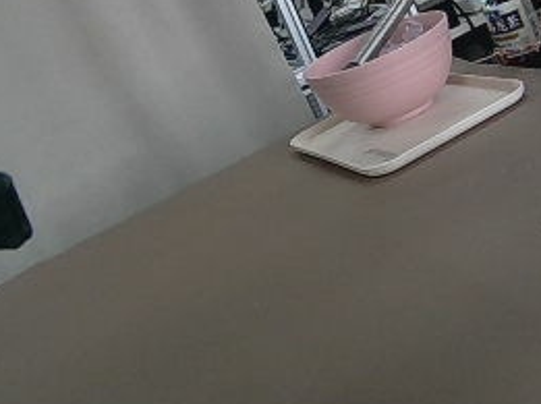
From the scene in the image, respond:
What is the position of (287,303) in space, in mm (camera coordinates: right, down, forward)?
(15, 86, 834)

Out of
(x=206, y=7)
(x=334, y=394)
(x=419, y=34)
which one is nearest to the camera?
(x=334, y=394)

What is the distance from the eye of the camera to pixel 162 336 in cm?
89.1

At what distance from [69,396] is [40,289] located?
0.37 meters

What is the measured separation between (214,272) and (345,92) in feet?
0.99

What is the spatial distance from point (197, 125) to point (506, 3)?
0.88 meters

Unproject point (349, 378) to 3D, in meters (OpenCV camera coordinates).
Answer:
(0.055, 0.120, 0.672)

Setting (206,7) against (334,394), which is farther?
(206,7)

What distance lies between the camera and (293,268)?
0.90 metres

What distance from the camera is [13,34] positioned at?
1.86m

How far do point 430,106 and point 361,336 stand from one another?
0.52 meters

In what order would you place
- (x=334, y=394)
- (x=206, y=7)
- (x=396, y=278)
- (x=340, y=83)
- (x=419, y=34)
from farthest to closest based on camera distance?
(x=206, y=7), (x=419, y=34), (x=340, y=83), (x=396, y=278), (x=334, y=394)

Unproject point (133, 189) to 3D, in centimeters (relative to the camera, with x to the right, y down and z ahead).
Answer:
(-27.2, -2.7, 195.6)

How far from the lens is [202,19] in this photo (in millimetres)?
1942

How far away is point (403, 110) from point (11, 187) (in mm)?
895

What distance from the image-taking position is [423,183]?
95.6 centimetres

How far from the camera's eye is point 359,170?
41.70 inches

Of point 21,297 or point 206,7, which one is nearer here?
point 21,297

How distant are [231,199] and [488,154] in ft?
1.22

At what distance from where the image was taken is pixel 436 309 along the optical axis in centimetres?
70.3

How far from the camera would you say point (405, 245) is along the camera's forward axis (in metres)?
0.83

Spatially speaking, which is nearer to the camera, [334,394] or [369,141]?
[334,394]

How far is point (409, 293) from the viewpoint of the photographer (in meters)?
0.75
